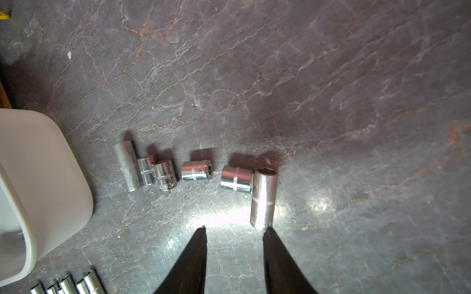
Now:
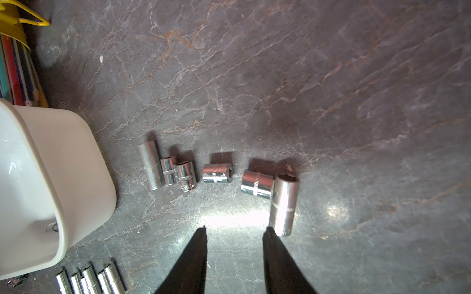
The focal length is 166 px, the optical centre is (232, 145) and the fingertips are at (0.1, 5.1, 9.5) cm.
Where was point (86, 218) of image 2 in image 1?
[58, 226]
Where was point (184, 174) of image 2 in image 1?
[163, 173]
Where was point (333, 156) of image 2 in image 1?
[309, 148]
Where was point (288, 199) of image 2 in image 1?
[267, 192]
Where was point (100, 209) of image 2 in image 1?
[75, 216]
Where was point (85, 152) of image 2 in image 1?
[55, 156]
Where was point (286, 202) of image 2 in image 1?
[265, 196]
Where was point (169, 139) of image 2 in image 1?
[146, 138]
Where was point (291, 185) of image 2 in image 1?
[270, 179]
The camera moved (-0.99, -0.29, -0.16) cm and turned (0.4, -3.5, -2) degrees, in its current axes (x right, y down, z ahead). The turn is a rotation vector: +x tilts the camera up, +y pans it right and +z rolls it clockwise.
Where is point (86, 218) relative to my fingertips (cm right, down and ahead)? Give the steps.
Match in image 1: (58, 226)
Lens distortion: small
Corrected for the turn = (58, 226) rotated by (-0.4, 3.5, 2) degrees = (75, 217)
Parallax in x = 75 - 86 = -11 px
Pixels from centre = 75 - 232 = -157 px
Depth = (focal length * move right - pixels from centre * move ahead) / parallax = (166 * (-0.99) - (-157) * (-0.16)) / (-11) = (-164.34 - 25.12) / (-11) = -189.46 / (-11) = 17.2 cm
Right of the camera: about -15.2 cm
Down from the camera: about 7.1 cm
Offset = (right, down, depth) - fingertips = (-15.2, 7.1, 17.2) - (0.1, 5.1, 9.5) = (-15.3, 2.0, 7.7) cm
Between the fingers? no
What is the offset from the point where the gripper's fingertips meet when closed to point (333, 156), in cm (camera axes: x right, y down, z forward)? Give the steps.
Match in image 1: (309, 148)
Lens distortion: small, but non-square pixels can throw off triangulation
Depth: about 13.4 cm
Right of the camera = (x - centre x) * depth / focal length = (333 - 232) * 13.4 / 166 = 8.2 cm
Down from the camera = (y - centre y) * depth / focal length = (156 - 145) * 13.4 / 166 = 0.9 cm
Offset = (right, down, depth) - fingertips = (8.2, 0.9, 13.4) - (0.1, 5.1, 9.5) = (8.1, -4.2, 3.9) cm
Between the fingers? no
